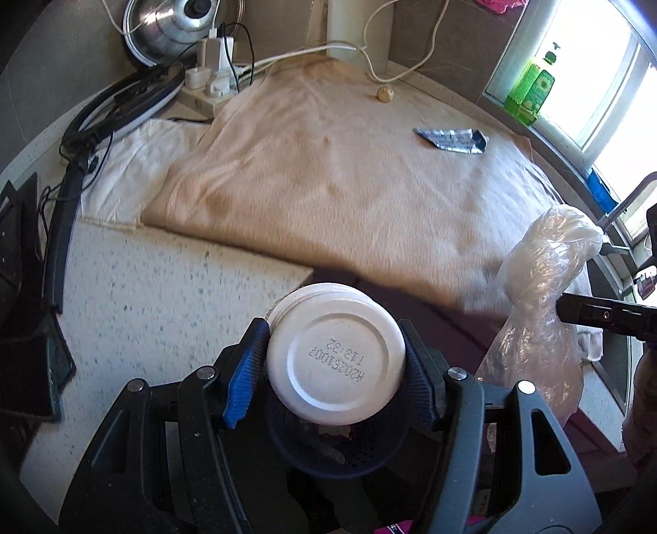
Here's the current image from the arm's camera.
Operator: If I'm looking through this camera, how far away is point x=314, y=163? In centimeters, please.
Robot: 24.8 centimeters
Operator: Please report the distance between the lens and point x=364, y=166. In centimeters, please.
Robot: 26.3 centimeters
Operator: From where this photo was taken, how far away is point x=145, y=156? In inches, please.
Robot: 9.1 inches
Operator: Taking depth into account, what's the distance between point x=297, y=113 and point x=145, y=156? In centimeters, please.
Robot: 20.8 centimeters
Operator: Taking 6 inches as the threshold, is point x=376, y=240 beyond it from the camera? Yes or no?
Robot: yes
